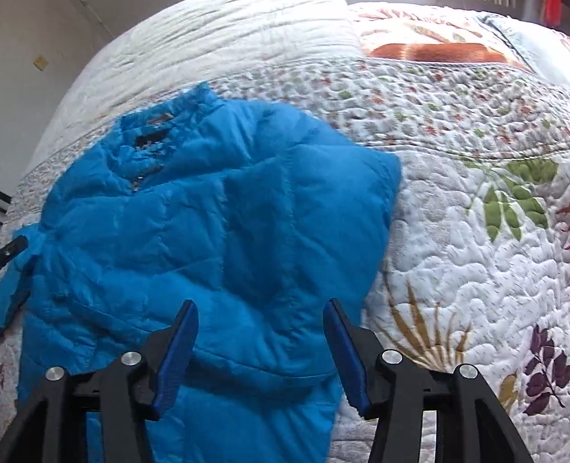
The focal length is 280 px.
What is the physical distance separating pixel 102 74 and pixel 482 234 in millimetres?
926

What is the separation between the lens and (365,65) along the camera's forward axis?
0.902 feet

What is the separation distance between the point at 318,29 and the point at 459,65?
21.1cm

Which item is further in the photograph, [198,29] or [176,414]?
[198,29]

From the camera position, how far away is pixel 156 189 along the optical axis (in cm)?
25.4

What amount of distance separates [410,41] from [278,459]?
52.4 centimetres

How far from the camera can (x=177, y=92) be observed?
0.354 m

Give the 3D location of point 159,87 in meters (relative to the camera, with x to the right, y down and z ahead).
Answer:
(-0.211, -0.250, 0.390)

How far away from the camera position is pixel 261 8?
1.381 ft

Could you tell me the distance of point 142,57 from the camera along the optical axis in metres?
0.503

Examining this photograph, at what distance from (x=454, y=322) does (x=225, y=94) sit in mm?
342

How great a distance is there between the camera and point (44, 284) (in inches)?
10.40

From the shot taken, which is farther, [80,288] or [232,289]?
[80,288]

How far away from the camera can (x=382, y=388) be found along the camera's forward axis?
0.067 metres

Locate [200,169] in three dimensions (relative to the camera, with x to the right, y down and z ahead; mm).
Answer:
(-81, -61, 255)

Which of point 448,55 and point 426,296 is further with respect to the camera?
point 448,55

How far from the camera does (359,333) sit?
0.092m
